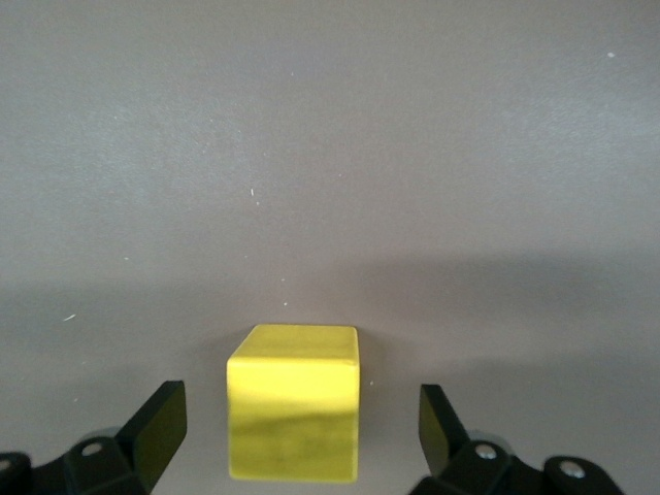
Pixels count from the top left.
Question: whats the distance gripper tips -> the block at pixel <295, 399>
Answer: 1.8 cm

